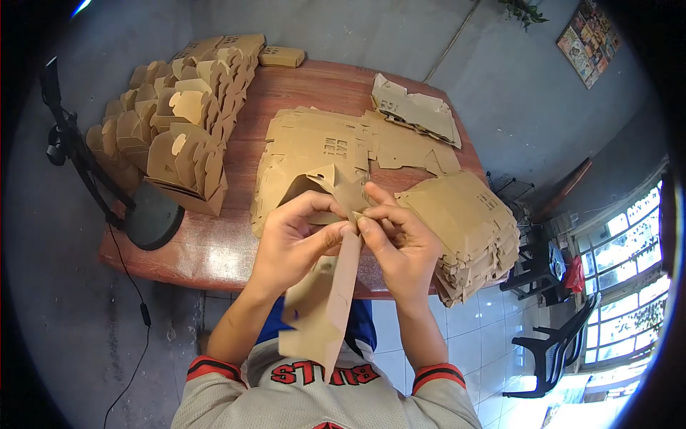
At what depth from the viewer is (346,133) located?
48.6 cm

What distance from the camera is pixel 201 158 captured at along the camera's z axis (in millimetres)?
257

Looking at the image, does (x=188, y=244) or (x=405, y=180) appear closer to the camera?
(x=188, y=244)

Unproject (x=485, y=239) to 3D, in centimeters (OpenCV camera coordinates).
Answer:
(29.3, 3.3, 37.5)

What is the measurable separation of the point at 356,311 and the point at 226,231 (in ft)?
1.227

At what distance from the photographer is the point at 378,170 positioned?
1.626 ft

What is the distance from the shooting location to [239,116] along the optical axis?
1.612ft

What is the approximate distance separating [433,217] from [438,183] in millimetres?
106

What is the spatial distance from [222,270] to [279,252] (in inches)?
8.78

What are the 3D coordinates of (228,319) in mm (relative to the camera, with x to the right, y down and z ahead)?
(-149, 127, 242)

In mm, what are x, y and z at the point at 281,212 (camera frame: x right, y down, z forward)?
(-56, -10, 200)

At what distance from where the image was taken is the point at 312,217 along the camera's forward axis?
0.237 metres

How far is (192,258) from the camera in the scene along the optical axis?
340 mm

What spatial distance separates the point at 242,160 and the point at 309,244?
1.119 feet

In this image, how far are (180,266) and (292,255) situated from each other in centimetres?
29.1

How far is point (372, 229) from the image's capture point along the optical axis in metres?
0.208

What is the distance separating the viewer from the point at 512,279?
1224mm

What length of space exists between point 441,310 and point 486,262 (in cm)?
90.3

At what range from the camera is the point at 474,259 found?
366 mm
